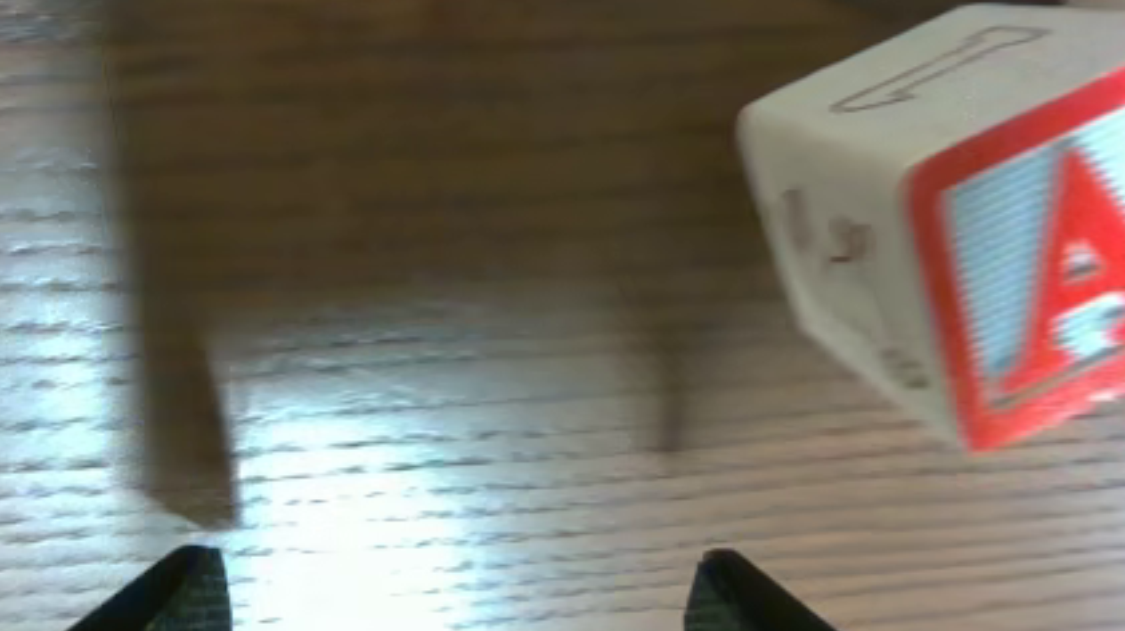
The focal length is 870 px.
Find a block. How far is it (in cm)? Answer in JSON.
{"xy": [1006, 167], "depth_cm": 6.8}
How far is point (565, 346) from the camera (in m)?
0.103
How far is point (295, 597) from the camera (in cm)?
11.0
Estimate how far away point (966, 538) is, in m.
0.121
